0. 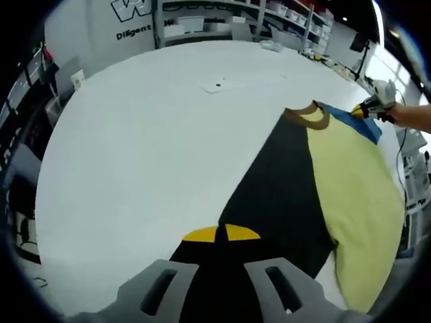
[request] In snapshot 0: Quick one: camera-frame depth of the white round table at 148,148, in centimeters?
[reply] 16.8
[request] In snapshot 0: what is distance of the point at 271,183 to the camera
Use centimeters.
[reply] 14.4
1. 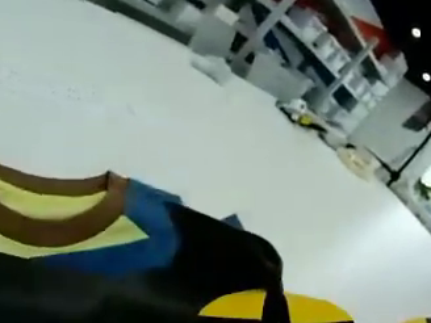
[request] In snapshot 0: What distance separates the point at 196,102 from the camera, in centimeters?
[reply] 22.6
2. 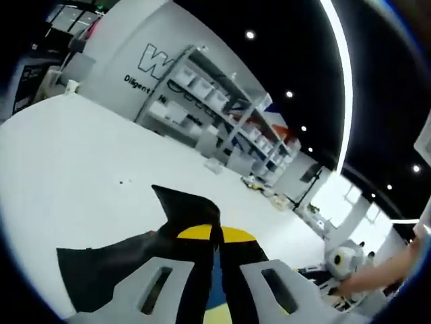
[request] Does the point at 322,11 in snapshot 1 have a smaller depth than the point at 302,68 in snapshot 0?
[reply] No
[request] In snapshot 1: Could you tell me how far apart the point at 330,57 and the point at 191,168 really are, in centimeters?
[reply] 317.5
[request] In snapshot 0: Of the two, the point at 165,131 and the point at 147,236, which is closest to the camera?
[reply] point at 147,236
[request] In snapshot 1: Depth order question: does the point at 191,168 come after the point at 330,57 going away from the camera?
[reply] No
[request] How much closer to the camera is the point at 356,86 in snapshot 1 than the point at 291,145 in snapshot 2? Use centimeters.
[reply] 109.8
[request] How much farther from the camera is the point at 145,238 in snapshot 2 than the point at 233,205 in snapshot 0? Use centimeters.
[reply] 8.4
